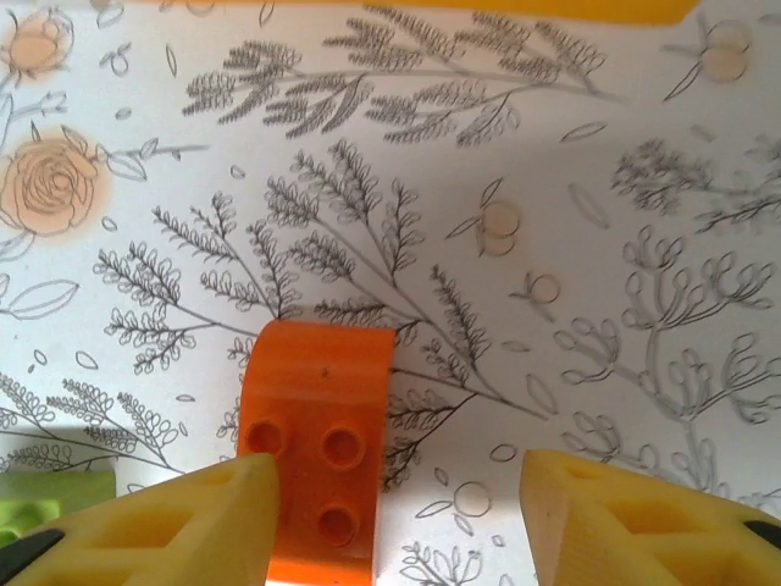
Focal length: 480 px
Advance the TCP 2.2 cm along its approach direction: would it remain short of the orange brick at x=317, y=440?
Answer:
no
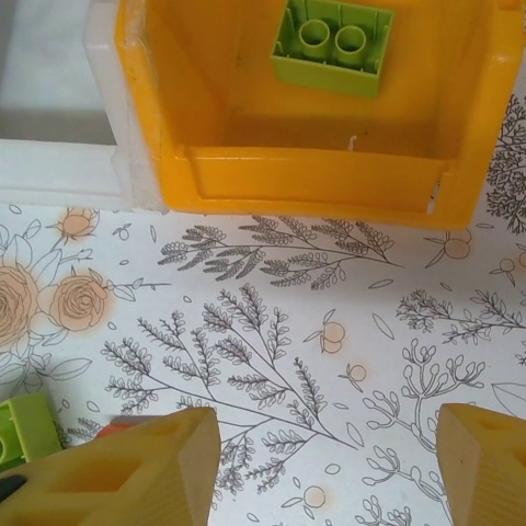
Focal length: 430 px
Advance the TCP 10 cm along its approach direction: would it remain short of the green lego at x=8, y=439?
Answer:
no
